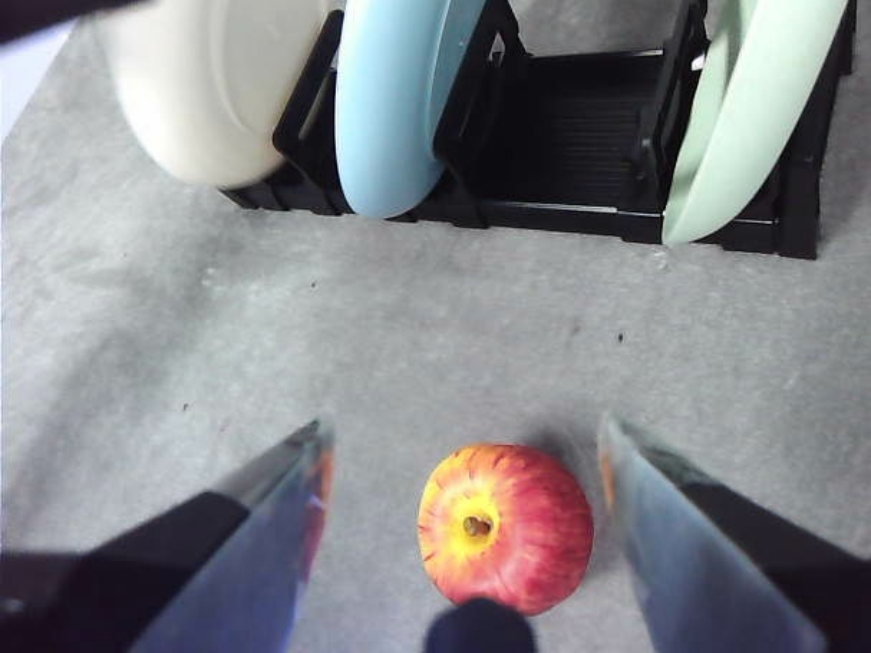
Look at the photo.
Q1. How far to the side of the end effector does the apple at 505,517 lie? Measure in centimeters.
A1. right: 1.4 centimeters

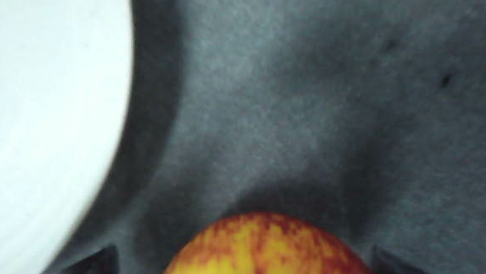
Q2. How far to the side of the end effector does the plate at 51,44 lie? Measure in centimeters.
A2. left: 6.5 centimeters

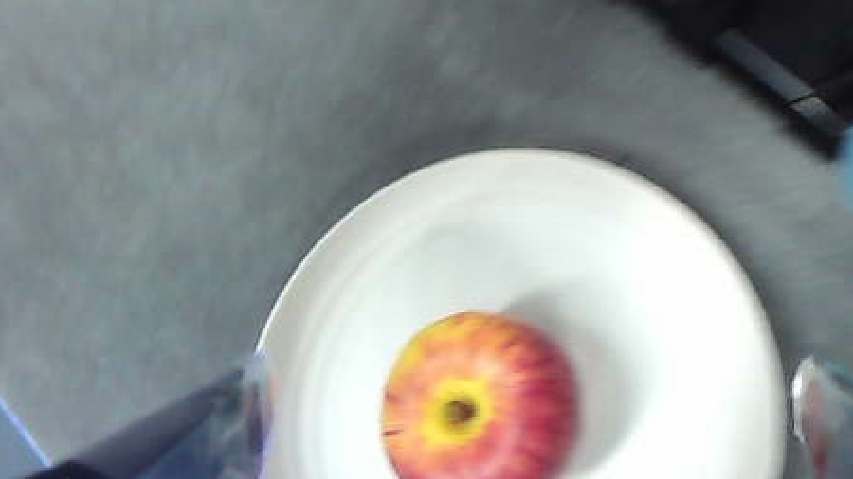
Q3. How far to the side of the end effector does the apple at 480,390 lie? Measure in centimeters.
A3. left: 1.9 centimeters

